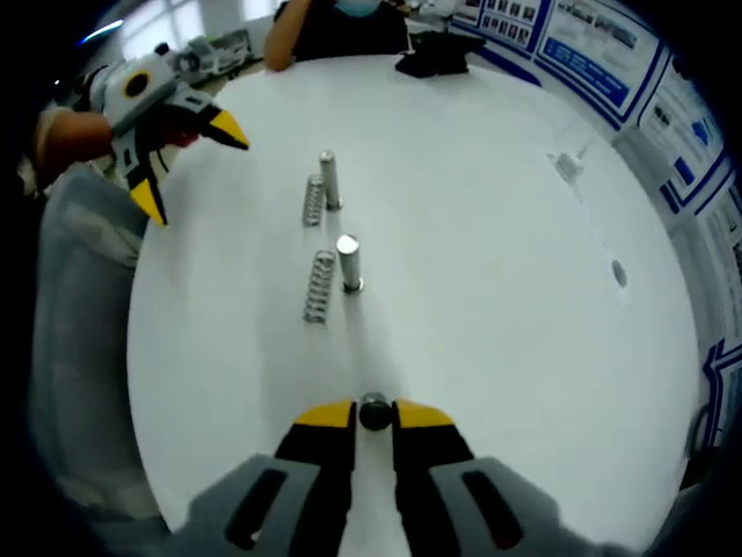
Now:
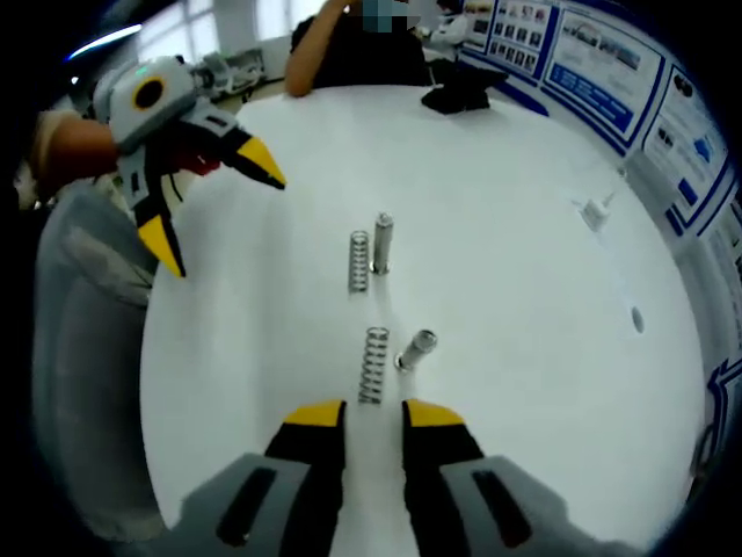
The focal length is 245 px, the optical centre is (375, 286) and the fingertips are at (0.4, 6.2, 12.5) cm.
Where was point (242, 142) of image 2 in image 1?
[214, 115]
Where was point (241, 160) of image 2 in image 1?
[213, 130]
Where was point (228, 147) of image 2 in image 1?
[203, 121]
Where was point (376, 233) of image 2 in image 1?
[323, 170]
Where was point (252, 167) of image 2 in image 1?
[221, 134]
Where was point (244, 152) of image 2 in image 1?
[215, 123]
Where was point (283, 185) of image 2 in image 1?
[247, 146]
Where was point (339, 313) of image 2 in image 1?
[298, 253]
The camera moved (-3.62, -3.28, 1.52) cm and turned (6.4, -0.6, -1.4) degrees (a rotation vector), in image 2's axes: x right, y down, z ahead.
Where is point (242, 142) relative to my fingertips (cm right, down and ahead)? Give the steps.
Match in image 1: (214, 115)
Lens distortion: too large to triangulate
Estimated depth ~ 13.5 cm
Right of the camera ~ -9.6 cm
Down from the camera ~ -10.5 cm
From the fingertips = (right, down, depth) - fingertips = (-9.6, -10.5, 13.5) - (0.4, 6.2, 12.5) = (-10.0, -16.7, 1.0) cm
Between the fingers? no
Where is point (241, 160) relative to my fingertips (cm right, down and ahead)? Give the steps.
Match in image 1: (213, 130)
Lens distortion: too large to triangulate
Estimated depth ~ 13.8 cm
Right of the camera ~ -9.5 cm
Down from the camera ~ -9.0 cm
From the fingertips = (right, down, depth) - fingertips = (-9.5, -9.0, 13.8) - (0.4, 6.2, 12.5) = (-9.9, -15.2, 1.3) cm
Between the fingers? no
